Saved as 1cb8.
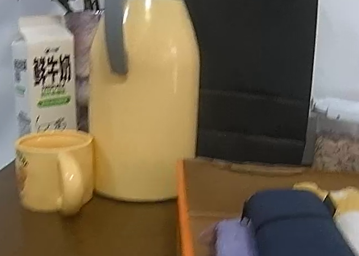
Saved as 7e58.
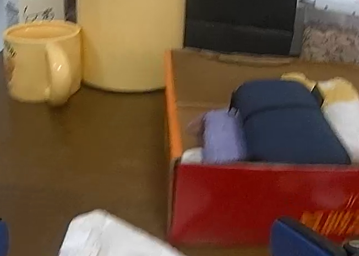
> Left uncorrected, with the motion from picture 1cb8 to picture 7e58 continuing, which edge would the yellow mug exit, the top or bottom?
top
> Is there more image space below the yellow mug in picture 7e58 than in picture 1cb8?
yes
